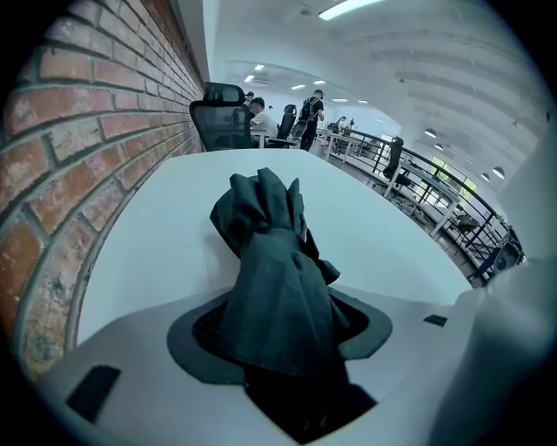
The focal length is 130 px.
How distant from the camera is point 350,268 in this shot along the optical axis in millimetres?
137

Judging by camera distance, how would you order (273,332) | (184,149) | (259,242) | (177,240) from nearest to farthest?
1. (273,332)
2. (259,242)
3. (177,240)
4. (184,149)

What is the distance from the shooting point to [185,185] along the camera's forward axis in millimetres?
244

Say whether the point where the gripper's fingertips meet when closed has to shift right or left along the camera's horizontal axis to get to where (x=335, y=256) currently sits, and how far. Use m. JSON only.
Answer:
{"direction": "right", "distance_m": 0.061}

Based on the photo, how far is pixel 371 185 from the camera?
7.727 ft

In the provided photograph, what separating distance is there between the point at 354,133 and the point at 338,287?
14.658 ft

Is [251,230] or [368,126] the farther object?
[368,126]

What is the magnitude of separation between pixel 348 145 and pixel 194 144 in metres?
3.589

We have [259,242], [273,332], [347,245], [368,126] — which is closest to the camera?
[273,332]

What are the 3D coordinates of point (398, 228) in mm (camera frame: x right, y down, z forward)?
(233, 12, 205)

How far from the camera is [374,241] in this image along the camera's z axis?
0.572 ft

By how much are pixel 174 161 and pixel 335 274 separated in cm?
55.3

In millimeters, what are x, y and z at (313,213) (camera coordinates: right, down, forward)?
(57, -14, 209)

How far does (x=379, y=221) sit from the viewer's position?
21.4 centimetres

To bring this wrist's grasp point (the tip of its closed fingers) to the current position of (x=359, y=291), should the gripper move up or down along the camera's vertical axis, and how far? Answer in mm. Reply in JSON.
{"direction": "down", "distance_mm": 19}

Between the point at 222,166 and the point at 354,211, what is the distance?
341 millimetres

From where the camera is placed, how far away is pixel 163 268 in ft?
0.362

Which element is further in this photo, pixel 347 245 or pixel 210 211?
pixel 210 211

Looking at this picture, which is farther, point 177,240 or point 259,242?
point 177,240

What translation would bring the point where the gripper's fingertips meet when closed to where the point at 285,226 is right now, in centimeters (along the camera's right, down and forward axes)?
(-0.2, -5.0, 0.7)

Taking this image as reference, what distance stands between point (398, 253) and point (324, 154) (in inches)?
164.86

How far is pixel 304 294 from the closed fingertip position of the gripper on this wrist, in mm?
33

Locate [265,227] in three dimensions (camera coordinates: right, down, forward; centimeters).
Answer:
(-1.1, 0.5, 11.5)

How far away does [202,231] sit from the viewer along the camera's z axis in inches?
6.15

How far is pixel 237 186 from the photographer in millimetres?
123

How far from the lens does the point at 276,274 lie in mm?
83

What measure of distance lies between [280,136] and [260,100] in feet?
2.222
